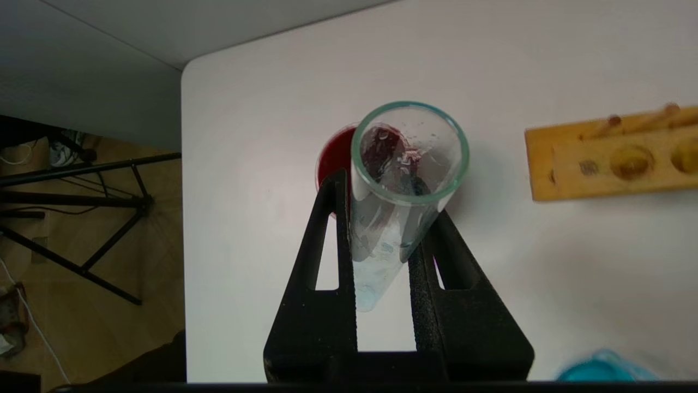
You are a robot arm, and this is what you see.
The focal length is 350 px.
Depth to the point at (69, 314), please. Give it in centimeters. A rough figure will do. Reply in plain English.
Looks like 164 centimetres.
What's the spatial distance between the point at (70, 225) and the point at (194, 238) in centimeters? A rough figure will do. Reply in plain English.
Around 169 centimetres.
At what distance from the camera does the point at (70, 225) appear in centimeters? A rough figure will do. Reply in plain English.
I'd estimate 168 centimetres.
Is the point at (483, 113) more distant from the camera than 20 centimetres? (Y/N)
Y
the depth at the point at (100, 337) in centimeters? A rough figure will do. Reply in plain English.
I'd estimate 154 centimetres.
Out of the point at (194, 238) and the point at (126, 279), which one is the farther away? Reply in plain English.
It's the point at (126, 279).
